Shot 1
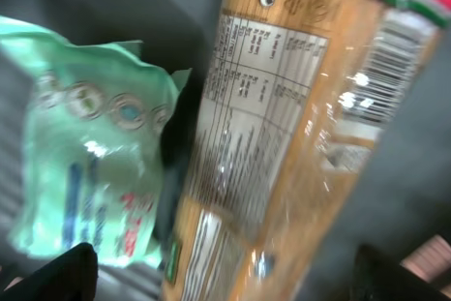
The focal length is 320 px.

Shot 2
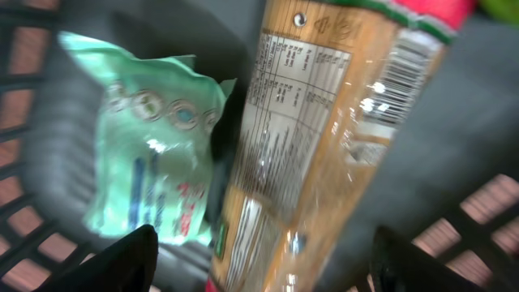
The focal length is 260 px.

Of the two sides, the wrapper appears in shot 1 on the right.
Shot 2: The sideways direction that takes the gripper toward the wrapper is right.
